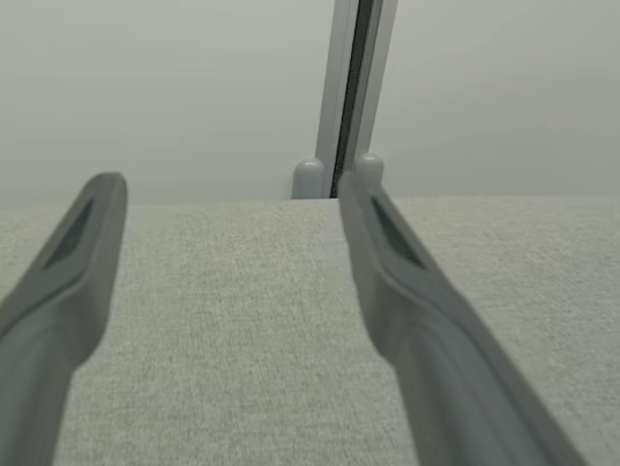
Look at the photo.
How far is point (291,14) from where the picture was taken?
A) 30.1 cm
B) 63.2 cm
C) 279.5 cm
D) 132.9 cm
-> B) 63.2 cm
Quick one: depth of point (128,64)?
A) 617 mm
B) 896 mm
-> A) 617 mm
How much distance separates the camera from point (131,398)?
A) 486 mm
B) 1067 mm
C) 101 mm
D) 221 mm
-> D) 221 mm
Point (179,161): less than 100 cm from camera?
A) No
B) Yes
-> B) Yes
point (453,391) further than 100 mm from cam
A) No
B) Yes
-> A) No
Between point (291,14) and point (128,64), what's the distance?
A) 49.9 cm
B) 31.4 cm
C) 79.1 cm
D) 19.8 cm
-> D) 19.8 cm
